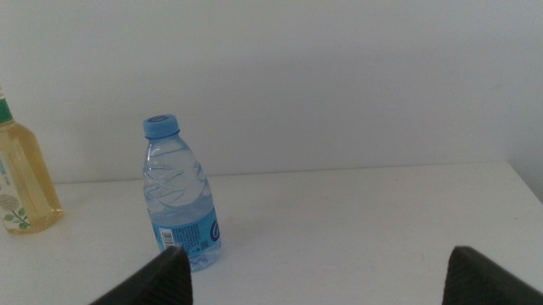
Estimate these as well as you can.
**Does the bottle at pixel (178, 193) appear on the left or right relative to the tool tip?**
Left

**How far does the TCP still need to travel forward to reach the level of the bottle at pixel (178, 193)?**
0.272 metres

